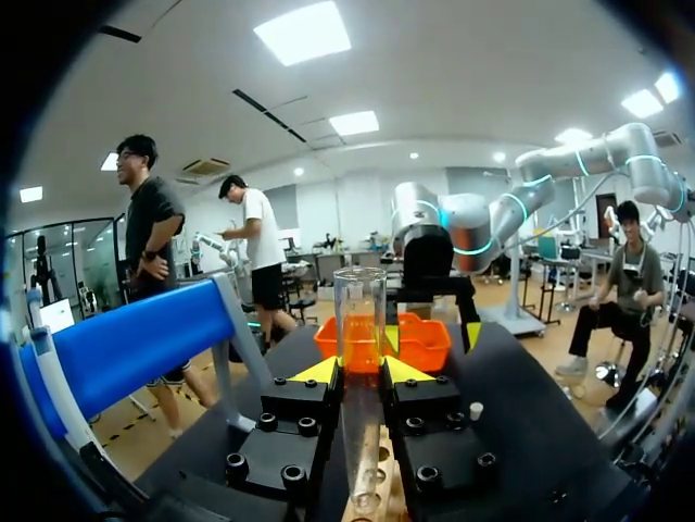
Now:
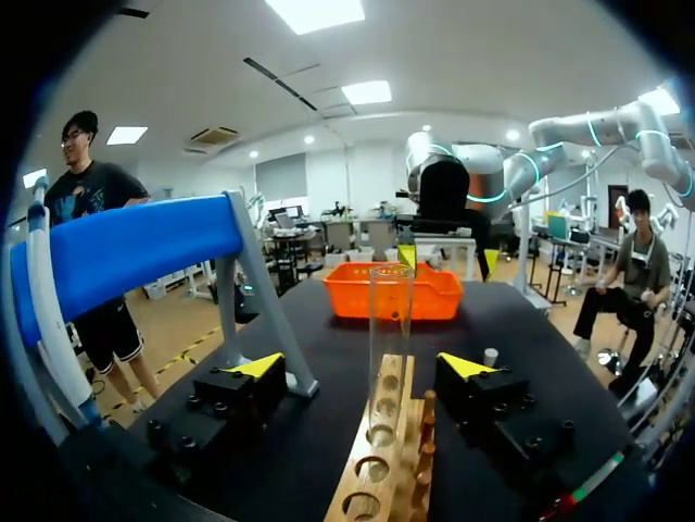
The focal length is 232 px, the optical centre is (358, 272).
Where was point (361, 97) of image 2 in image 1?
[348, 128]
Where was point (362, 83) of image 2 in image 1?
[349, 114]
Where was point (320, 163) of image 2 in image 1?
[311, 194]
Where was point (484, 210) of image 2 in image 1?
[471, 263]
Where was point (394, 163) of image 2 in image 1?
[383, 193]
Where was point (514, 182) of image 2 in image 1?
[500, 227]
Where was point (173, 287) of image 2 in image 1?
hidden
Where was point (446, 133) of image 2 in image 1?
[434, 159]
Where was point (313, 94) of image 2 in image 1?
[301, 125]
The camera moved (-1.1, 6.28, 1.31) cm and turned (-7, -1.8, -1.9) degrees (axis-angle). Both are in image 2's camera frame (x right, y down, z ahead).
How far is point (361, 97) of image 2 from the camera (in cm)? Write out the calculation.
Match in image 1: (348, 128)
Lens distortion: too large to triangulate
Depth by eye ≈ 251.1 cm
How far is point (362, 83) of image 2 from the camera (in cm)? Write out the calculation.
Match in image 1: (349, 114)
Lens distortion: too large to triangulate
Depth by eye ≈ 217.5 cm
